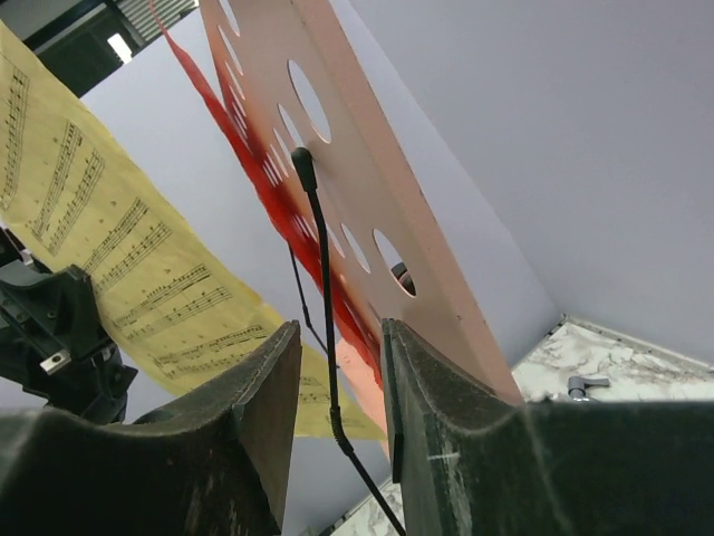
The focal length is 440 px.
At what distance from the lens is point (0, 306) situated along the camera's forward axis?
338mm

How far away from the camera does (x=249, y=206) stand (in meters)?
0.777

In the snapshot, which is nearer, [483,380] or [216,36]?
[483,380]

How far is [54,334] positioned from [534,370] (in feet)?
2.754

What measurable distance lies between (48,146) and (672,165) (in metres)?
0.599

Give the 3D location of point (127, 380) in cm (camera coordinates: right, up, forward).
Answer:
(-24.3, -11.4, 45.3)

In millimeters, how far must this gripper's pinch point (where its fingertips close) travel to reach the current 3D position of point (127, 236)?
150

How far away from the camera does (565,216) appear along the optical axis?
0.748 metres

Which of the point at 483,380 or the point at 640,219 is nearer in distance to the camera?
the point at 483,380

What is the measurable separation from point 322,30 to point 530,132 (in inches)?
26.30

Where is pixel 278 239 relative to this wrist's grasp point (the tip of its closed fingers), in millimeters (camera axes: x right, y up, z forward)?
(-144, 77, 650)

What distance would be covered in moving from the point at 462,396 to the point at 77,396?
468 mm

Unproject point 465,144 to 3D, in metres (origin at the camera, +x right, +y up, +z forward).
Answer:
(0.206, 0.247, 0.853)

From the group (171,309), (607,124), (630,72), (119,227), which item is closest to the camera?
(119,227)

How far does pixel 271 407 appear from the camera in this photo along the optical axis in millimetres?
100

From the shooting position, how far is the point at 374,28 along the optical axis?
2.751ft

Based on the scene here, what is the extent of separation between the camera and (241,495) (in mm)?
76

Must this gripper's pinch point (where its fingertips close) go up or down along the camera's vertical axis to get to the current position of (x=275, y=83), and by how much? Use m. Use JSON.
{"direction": "up", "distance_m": 0.082}

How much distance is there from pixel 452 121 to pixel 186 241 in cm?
72.9

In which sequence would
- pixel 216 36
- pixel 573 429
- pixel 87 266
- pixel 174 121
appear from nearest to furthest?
pixel 573 429 → pixel 216 36 → pixel 87 266 → pixel 174 121

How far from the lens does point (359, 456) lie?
94.8 cm

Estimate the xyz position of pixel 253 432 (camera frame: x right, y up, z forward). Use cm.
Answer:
(-2.1, -3.1, 8.4)

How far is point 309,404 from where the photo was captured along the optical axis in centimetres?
27.2

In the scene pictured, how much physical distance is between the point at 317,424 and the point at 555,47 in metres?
0.527

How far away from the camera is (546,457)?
31 millimetres

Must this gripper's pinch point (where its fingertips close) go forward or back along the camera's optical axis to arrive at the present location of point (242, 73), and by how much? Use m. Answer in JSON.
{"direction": "forward", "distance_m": 0.045}

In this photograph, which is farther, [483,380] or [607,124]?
[607,124]
